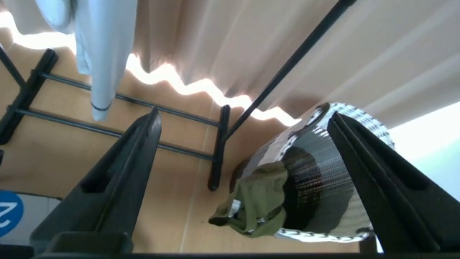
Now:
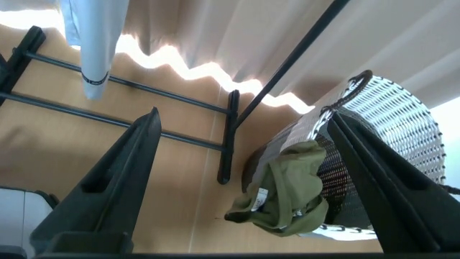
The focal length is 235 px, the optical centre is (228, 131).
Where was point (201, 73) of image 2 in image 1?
[196, 89]
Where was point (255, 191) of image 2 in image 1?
[231, 202]
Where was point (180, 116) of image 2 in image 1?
[176, 129]
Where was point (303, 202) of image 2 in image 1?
[265, 212]
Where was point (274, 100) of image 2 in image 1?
[262, 114]
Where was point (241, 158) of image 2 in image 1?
[230, 167]
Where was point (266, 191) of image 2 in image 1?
[238, 201]
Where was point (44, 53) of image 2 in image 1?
[57, 73]
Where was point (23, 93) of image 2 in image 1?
[39, 110]
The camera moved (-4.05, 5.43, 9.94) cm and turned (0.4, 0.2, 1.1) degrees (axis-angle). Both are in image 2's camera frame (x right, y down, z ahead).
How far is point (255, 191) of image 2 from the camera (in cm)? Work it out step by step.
Match in image 1: (231, 202)
Lens distortion: small
With the camera's turn undone = (231, 202) rotated by (-0.4, -0.2, -1.1) degrees = (232, 204)
Disparity in x = 232 − 255 = -23 px
Pixels from centre = 232 − 228 = 4 px
Depth = (focal length × move right − pixels from centre × move ahead) / disparity = (235 × (-4.05) − 4 × 9.94) / (-23) = (-951.75 − 39.76) / (-23) = -991.51 / (-23) = 43.1 cm
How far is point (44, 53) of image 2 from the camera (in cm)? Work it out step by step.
Match in image 1: (57, 73)
Lens distortion: small
With the camera's turn undone = (57, 73) rotated by (-0.4, -0.2, -1.1) degrees = (55, 78)
Disparity in y = 78 − 53 = 25 px
Pixels from centre = 78 − 131 = -53 px
Depth = (focal length × move down − pixels from centre × move ahead) / disparity = (235 × 5.43 − (-53) × 9.94) / 25 = (1276.05 − (-526.82)) / 25 = 1802.87 / 25 = 72.1 cm
